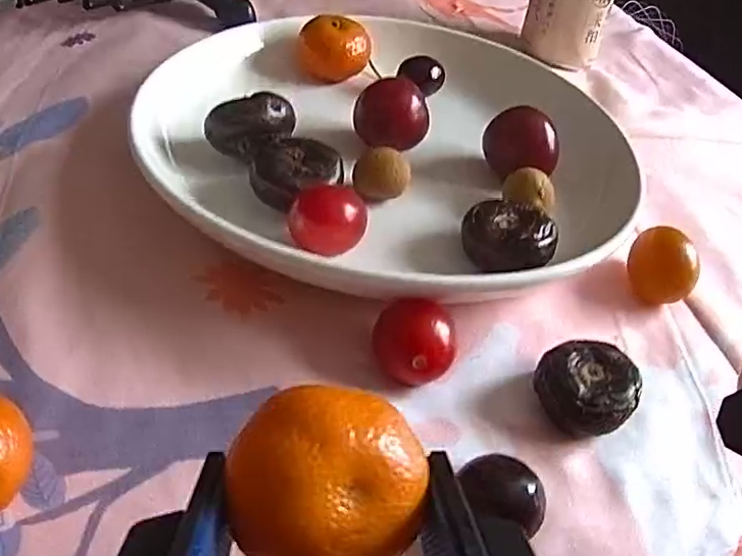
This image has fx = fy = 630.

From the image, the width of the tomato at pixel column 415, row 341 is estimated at 1.2 inches.
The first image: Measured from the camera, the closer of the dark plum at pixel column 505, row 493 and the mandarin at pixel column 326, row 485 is the mandarin.
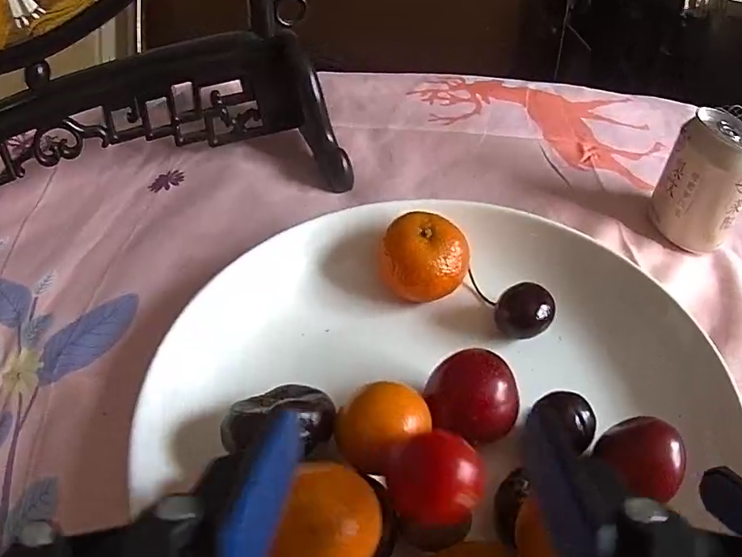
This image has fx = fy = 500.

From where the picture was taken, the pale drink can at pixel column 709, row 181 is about 10.7 inches away.
